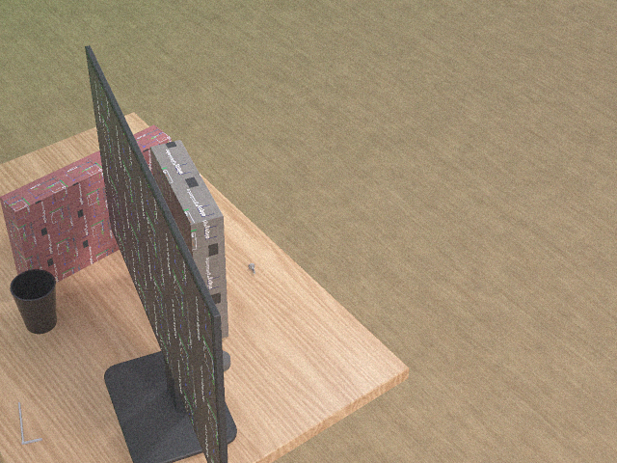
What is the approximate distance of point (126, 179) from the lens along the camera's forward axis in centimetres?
146.1

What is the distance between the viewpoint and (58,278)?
186.1cm

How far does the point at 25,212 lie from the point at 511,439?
4.828ft

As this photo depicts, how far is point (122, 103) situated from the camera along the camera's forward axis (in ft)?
12.152

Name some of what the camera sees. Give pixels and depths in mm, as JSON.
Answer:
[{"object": "cup", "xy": [33, 309], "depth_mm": 1718}]

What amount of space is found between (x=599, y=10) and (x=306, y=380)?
10.091ft

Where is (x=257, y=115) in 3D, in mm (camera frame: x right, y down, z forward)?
(-181, -417, 3670)

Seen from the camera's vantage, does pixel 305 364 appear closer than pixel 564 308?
Yes

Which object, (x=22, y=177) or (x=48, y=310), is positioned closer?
(x=48, y=310)

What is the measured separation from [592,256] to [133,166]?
83.07 inches

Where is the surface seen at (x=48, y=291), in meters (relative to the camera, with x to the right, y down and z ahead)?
(-0.451, 0.105, 1.776)

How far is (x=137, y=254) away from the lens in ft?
5.072

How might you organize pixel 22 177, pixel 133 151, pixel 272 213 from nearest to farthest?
pixel 133 151 → pixel 22 177 → pixel 272 213

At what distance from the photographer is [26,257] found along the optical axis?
1.779 meters

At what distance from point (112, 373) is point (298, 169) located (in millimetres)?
1828

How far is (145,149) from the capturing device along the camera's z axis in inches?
72.50

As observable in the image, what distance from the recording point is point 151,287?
4.901 feet

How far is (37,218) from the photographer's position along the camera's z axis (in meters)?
1.749
